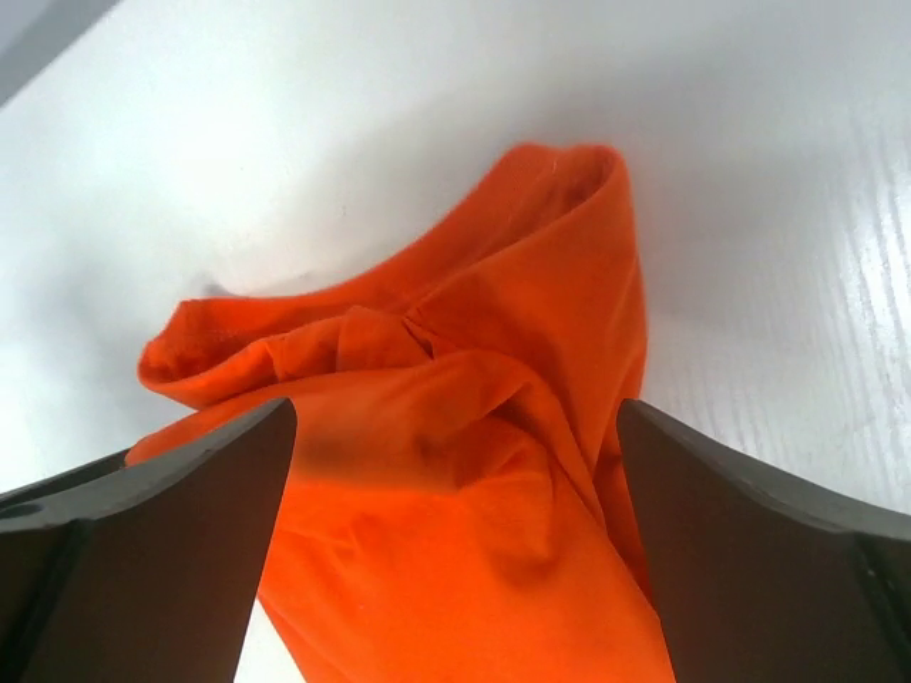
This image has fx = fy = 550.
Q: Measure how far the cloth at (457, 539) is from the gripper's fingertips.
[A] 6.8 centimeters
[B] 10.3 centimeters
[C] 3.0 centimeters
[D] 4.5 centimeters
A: A
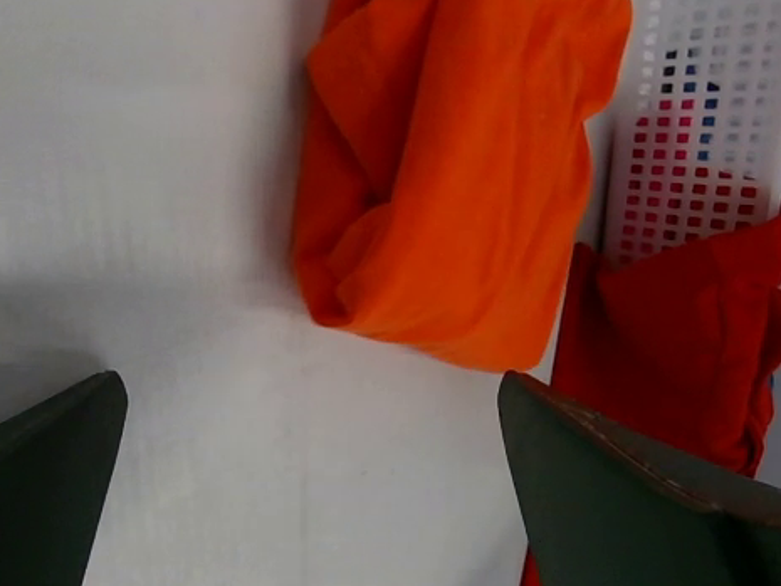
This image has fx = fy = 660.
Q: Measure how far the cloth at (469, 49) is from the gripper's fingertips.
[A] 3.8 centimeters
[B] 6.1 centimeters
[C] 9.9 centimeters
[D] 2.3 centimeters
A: C
